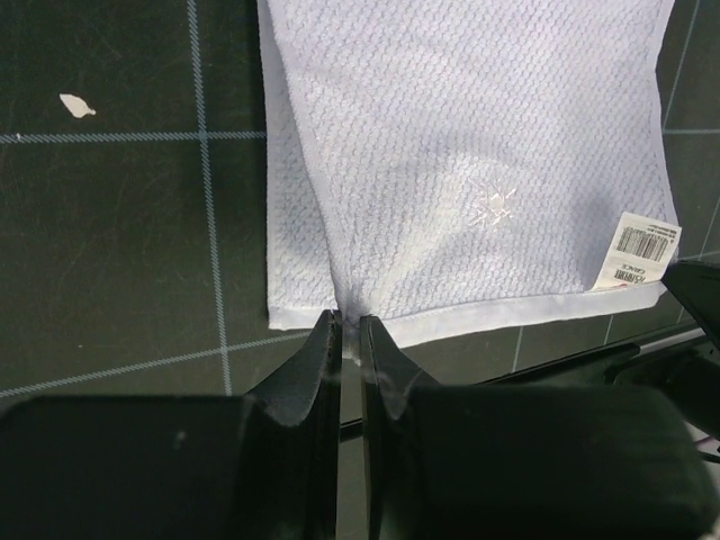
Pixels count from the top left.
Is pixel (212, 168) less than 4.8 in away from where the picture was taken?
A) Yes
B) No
B)
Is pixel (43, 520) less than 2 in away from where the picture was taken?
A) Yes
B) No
A)
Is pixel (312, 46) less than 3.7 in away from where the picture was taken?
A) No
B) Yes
A)
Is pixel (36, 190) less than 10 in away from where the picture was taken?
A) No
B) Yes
B)
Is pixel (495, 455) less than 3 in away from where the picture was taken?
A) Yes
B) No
A)
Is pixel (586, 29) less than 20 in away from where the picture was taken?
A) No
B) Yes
B)
